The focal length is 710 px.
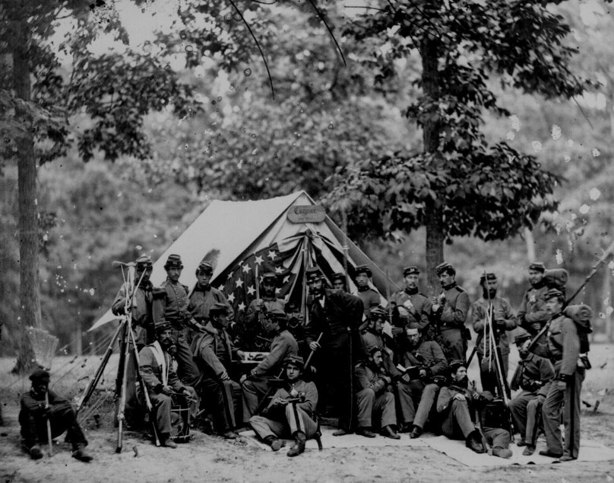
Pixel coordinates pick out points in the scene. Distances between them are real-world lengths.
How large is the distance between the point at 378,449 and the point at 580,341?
6.46 feet

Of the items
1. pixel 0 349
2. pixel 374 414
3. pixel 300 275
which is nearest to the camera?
pixel 0 349

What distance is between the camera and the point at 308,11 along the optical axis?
418 inches

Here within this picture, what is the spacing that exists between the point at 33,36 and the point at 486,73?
22.4 ft

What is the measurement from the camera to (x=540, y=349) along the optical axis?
663cm

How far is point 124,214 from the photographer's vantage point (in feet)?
30.1

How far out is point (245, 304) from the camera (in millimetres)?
8211

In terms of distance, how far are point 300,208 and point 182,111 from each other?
1.85 m

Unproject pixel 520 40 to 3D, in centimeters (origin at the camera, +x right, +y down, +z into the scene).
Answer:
(253, -238, 839)

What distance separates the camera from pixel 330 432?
6871 millimetres

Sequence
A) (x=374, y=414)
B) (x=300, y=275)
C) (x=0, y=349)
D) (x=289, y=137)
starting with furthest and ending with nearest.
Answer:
(x=289, y=137)
(x=300, y=275)
(x=374, y=414)
(x=0, y=349)

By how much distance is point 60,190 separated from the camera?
7281 millimetres

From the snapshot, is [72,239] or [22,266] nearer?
[22,266]

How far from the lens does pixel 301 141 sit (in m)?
11.7

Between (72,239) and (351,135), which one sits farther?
(351,135)

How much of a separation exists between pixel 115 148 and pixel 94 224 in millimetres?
917

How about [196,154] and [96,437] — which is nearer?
[96,437]

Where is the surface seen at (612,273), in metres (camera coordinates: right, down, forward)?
(4.02, 0.42, 9.32)

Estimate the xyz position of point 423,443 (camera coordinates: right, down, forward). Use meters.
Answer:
(1.08, 1.87, 6.55)

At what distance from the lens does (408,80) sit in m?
12.9

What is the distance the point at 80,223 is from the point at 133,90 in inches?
63.1

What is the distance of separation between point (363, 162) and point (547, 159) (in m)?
3.00

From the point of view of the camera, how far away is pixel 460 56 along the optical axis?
9.85m
